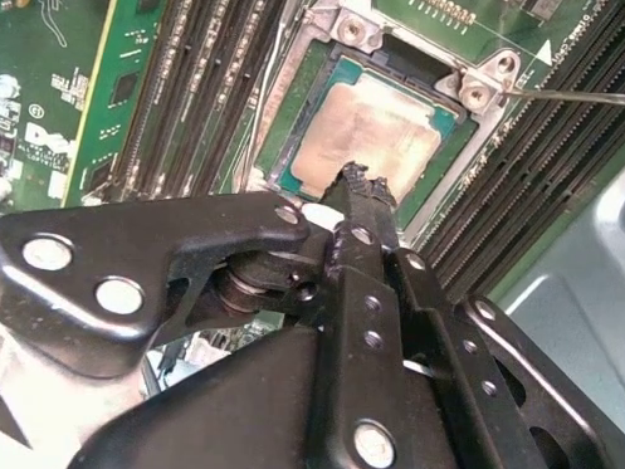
Check which of the spot at (x=341, y=318) and the cpu seen at (x=375, y=133) is farther from the camera. Answer in a sentence. Comparing the spot at (x=341, y=318) with the cpu seen at (x=375, y=133), the object at greater depth is the cpu seen at (x=375, y=133).
How far off is the spot at (x=286, y=371) from whoever took this picture? Answer in a sentence. From the viewpoint of this photo, the spot at (x=286, y=371) is 7.4 cm away.
What's the camera's distance to the spot at (x=399, y=181)? Answer in a sentence. As far as I can tell, the spot at (x=399, y=181) is 17.9 cm from the camera.
If you stretched a string from the cpu seen at (x=375, y=133) straight to the spot at (x=107, y=72), how long would it be? Answer in a sentence. The real-world distance between the cpu seen at (x=375, y=133) and the spot at (x=107, y=72) is approximately 8.5 cm.
Depth difference? the spot at (x=465, y=101) vs. the spot at (x=169, y=409). Answer in a sentence. The depth of the spot at (x=465, y=101) exceeds that of the spot at (x=169, y=409) by 10.3 cm.
In terms of distance from the camera, by what margin does the spot at (x=107, y=72) exceed the spot at (x=445, y=435)? Answer in a sentence. Measured from the camera, the spot at (x=107, y=72) sits behind the spot at (x=445, y=435) by 6.2 cm.
